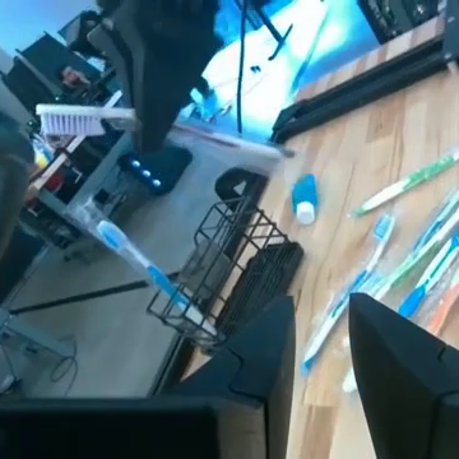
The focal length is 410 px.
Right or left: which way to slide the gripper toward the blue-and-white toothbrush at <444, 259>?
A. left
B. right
B
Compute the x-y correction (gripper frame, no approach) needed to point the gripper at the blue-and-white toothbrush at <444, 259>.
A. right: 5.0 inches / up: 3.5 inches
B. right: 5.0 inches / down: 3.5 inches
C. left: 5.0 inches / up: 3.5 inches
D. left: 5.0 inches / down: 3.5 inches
B
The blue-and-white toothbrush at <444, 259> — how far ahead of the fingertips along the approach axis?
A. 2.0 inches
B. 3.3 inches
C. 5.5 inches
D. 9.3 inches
D
